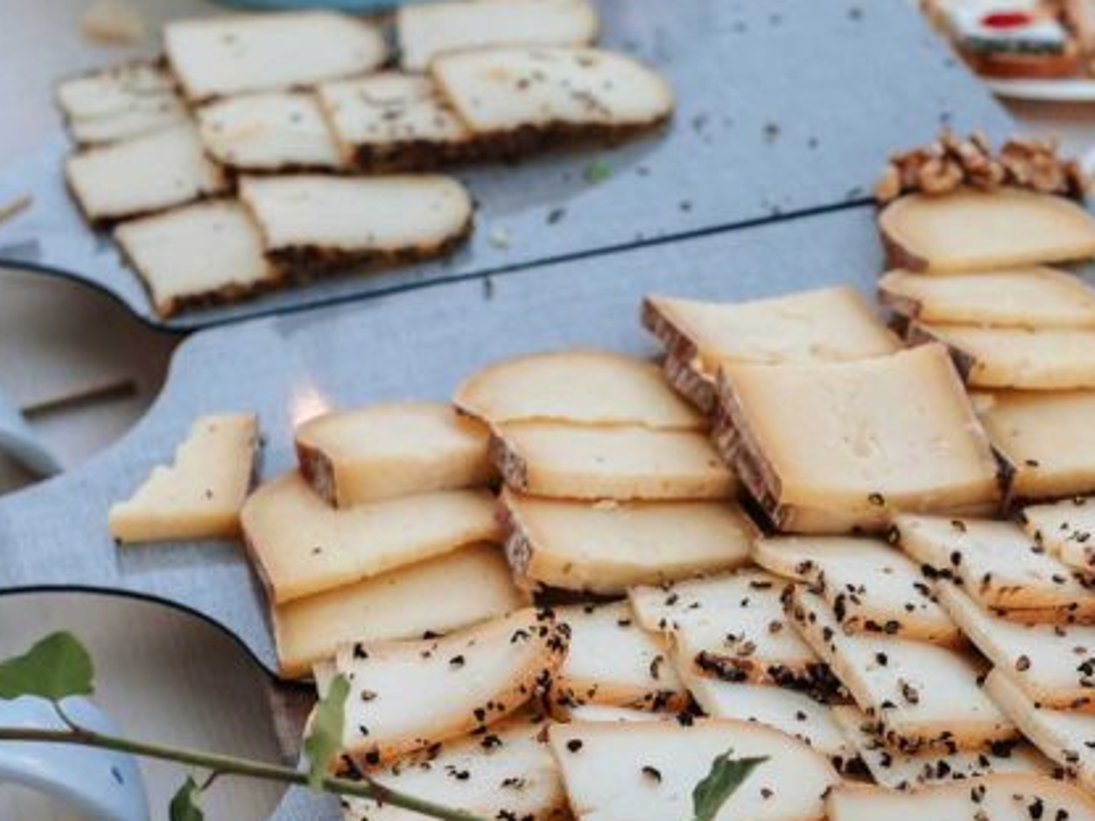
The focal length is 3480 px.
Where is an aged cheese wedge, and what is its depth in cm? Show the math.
Pixel: (669, 777)
Edge pixels: (559, 772), (827, 793)
Size in the image = √((827 − 559)² + (793 − 772)²) = 269 px
Real size ≈ 5.6 cm
Distance = focal length × real size / size in the image = 3480 × 5.6 / 269 = 72.4 cm
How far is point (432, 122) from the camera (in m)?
0.997
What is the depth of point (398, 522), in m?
0.825
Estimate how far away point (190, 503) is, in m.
0.836
